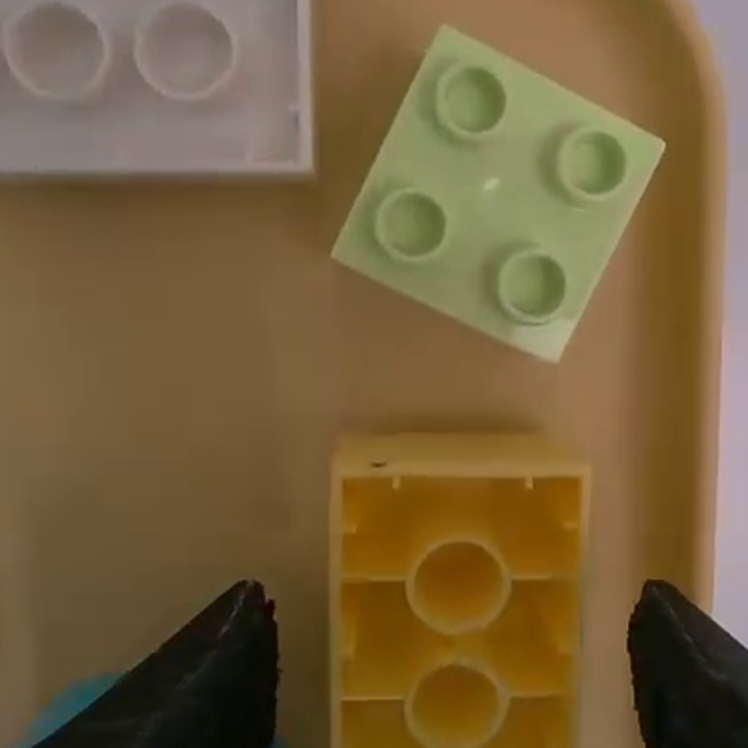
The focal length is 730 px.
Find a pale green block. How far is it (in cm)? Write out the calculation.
Position in the image: (500, 195)
Opposite edges: (441, 311), (555, 82)
Size in the image = √((555 − 441)² + (311 − 82)²) = 256 px
Actual size ≈ 3.2 cm
Depth = focal length × actual size ÷ size in the image = 730 × 3.2 ÷ 256 = 9.1 cm
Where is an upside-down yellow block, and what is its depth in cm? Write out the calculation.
Position in the image: (459, 689)
Opposite edges: (331, 618), (578, 618)
Size in the image = 578 − 331 = 247 px
Actual size ≈ 3.1 cm
Depth = focal length × actual size ÷ size in the image = 730 × 3.1 ÷ 247 = 9.2 cm
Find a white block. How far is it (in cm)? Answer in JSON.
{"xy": [64, 45], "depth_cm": 9.3}
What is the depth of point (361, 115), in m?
0.106
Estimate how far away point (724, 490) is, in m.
0.118
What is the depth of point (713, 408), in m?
0.108
